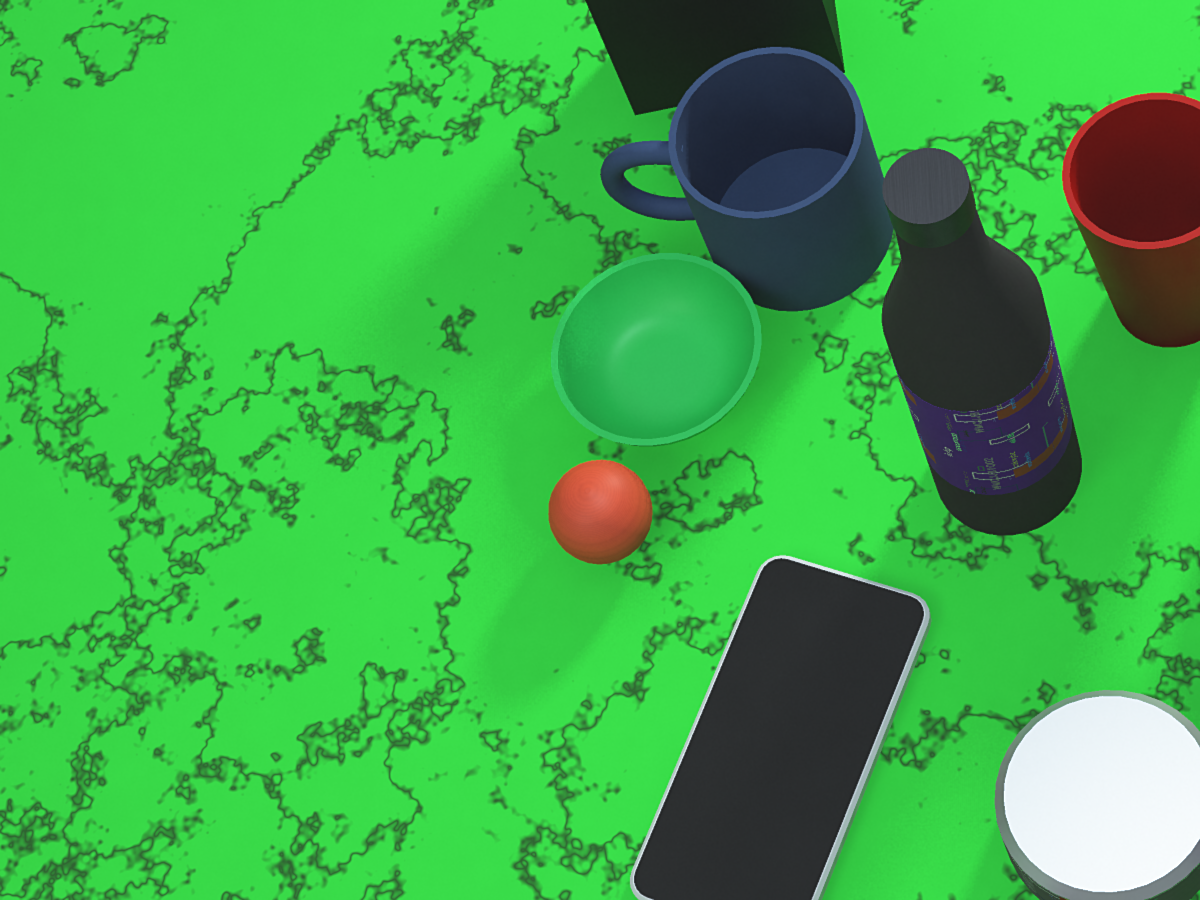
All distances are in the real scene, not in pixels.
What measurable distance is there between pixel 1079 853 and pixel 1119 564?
0.447ft

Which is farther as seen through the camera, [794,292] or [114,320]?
[114,320]

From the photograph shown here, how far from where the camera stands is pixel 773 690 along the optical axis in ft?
4.178

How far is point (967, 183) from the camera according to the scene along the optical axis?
3.589ft

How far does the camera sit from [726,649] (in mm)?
1286

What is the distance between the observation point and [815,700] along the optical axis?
1267 millimetres

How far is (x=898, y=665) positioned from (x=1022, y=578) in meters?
0.062

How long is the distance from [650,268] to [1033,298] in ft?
0.765

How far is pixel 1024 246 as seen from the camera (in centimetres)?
134.1

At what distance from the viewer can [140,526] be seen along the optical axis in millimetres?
1384

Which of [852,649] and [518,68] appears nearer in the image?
[852,649]

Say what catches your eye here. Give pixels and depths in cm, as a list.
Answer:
- ball (600, 512): 128.9 cm
- bowl (656, 349): 135.7 cm

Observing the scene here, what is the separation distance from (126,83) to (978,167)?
404 millimetres

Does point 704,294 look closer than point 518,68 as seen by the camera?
Yes

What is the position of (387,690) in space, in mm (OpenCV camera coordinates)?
(-88, 99, 1323)

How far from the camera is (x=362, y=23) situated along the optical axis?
147.1 centimetres

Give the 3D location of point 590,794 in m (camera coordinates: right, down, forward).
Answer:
(-0.004, 0.138, 1.282)

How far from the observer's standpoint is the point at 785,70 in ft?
4.349
